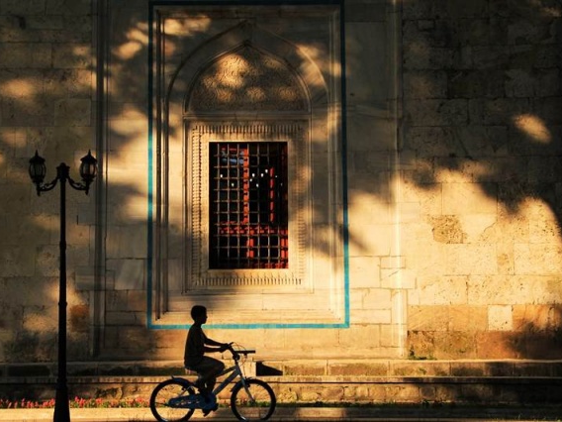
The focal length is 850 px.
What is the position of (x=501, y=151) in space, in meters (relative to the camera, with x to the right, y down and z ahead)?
(3.69, -1.00, 14.22)

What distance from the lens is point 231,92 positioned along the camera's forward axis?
14651 mm

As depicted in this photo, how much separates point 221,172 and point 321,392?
421 centimetres

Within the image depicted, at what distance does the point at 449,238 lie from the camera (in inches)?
556

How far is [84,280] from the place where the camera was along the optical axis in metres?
14.0

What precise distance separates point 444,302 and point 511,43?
453 centimetres

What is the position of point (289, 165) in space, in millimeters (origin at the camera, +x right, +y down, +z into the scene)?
(144, -774, 14571)

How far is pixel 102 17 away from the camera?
14.5m

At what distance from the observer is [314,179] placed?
1442cm

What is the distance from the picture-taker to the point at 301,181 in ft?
47.6

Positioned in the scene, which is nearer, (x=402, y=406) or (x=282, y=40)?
(x=402, y=406)

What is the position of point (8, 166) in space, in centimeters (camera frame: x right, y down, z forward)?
(-455, -74, 1414)

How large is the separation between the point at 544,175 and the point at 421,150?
2.10 meters

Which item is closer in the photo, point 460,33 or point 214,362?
point 214,362

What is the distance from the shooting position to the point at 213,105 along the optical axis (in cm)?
1463

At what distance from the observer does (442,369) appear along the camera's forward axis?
44.0 ft

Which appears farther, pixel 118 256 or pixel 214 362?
pixel 118 256

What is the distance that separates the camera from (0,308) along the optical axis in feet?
45.7

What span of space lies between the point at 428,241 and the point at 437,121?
2019 millimetres

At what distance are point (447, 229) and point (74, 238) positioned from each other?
6200 millimetres

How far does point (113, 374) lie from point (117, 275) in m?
1.69
